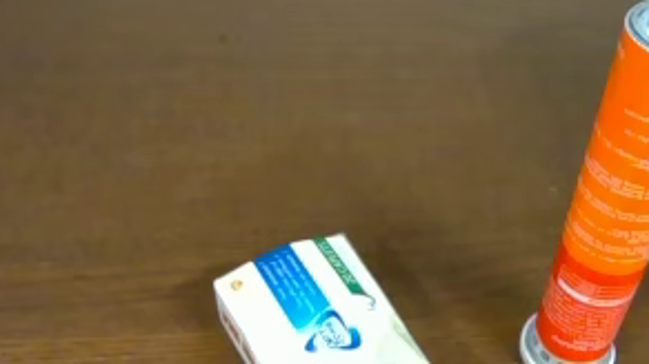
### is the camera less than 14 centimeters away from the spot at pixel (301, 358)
no

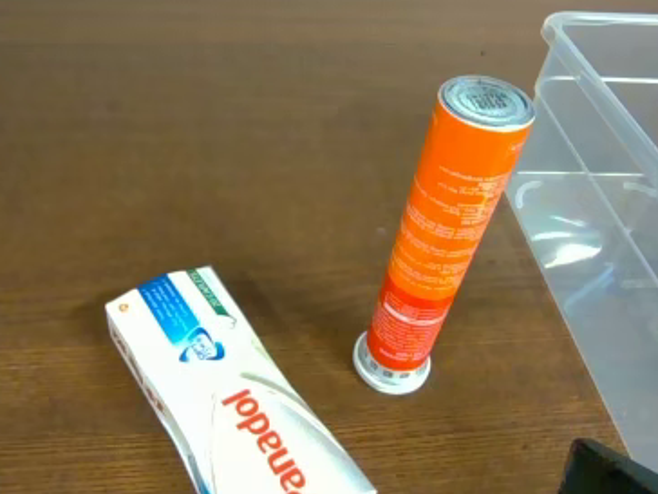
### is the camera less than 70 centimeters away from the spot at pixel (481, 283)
yes

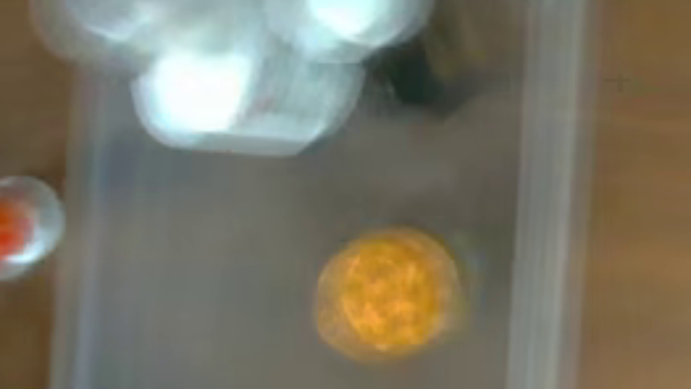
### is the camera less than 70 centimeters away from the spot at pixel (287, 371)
yes

